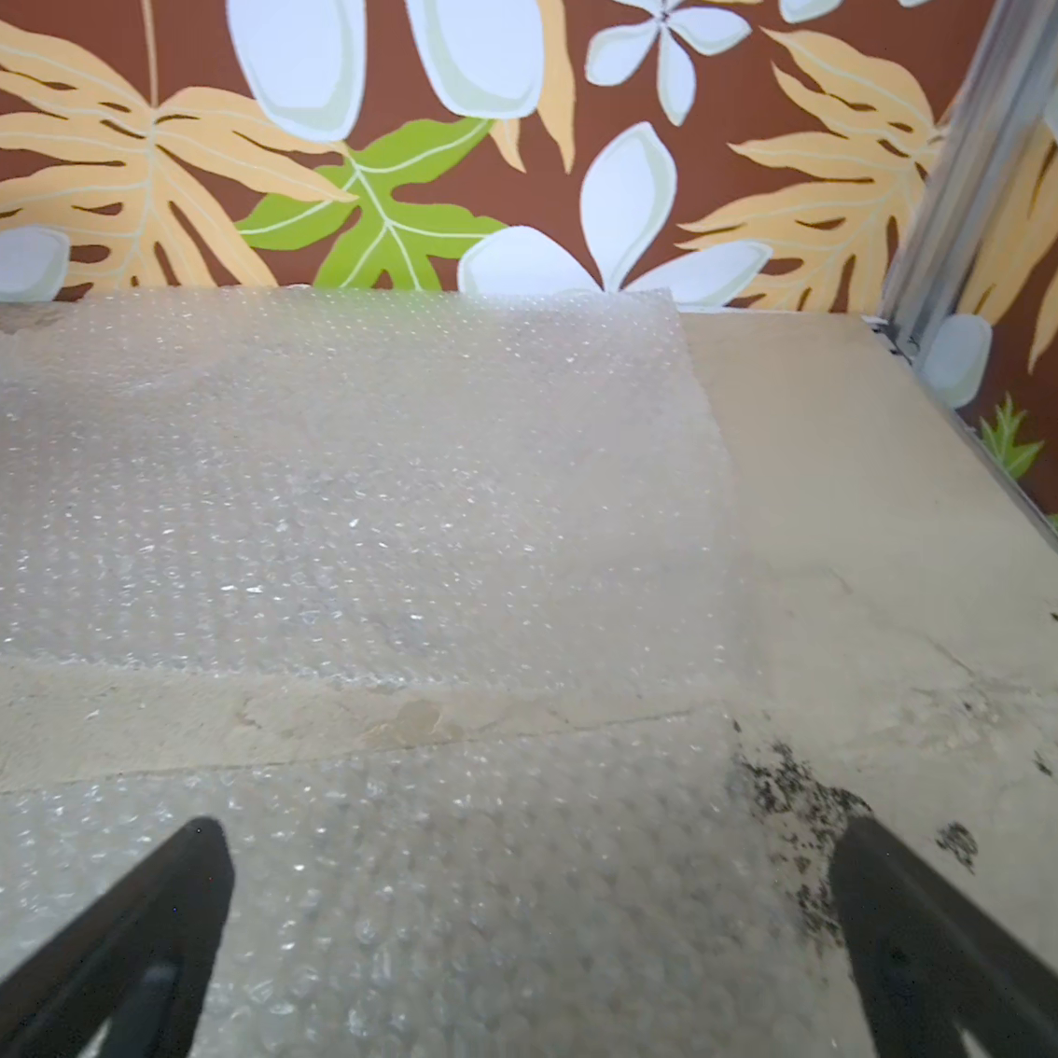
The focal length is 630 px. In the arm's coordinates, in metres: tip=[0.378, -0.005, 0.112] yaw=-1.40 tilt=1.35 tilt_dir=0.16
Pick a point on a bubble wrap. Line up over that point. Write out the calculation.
Bubble wrap: pixel (378, 488)
Where the gripper would land: (518, 1041)
Offset right in the picture ≈ -0.071 m
Offset up in the picture ≈ 0.195 m
Picture right, in the arm's axes = (cos(yaw), sin(yaw)) = (cos(-1.40), sin(-1.40)) = (0.170, -0.985)
Picture up, in the arm's axes = (-sin(yaw), cos(yaw)) = (0.985, 0.170)
Move = offset right * picture right + offset up * picture up = -0.071 * (0.170, -0.985) + 0.195 * (0.985, 0.170) = (0.180, 0.103) m
Target = tip + move = (0.378, -0.005) + (0.180, 0.103) = (0.558, 0.098) m
Length of the move = sqrt(0.180^2 + 0.103^2) = 0.207 m
Lined up before the move (within 0.02 m)? 0.207 >= 0.02, so no
